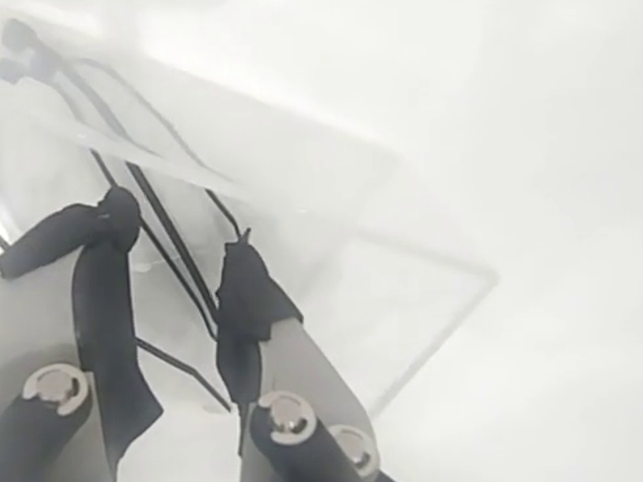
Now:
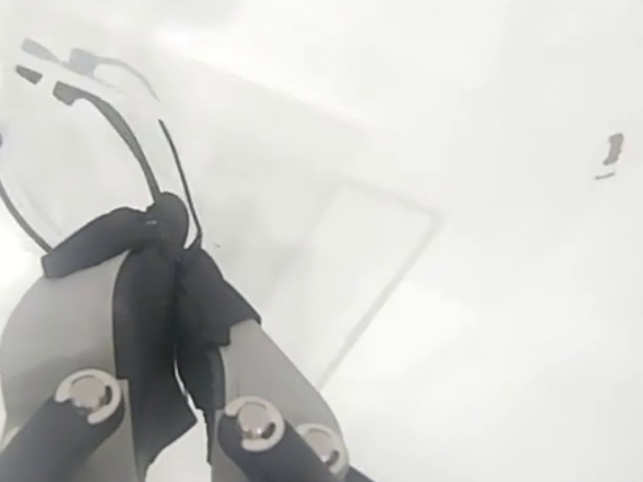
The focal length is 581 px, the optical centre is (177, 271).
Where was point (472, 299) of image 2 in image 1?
[498, 330]
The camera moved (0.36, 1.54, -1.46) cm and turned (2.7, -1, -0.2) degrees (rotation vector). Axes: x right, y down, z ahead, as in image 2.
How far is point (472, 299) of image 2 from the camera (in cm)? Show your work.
Same point in image 1: (498, 330)
Lens distortion: small
With the camera's turn undone = (498, 330) rotated by (-2.7, 1, 0.2) degrees = (513, 360)
Shift in y = 360 − 299 = 61 px
Pixels from centre = 360 − 271 = 89 px
Depth = (focal length × move down − pixels from centre × move ahead) ÷ shift = (581 × 1.54 − 89 × (-1.46)) ÷ 61 = (894.74 − (-129.94)) ÷ 61 = 1024.68 ÷ 61 = 16.8 cm
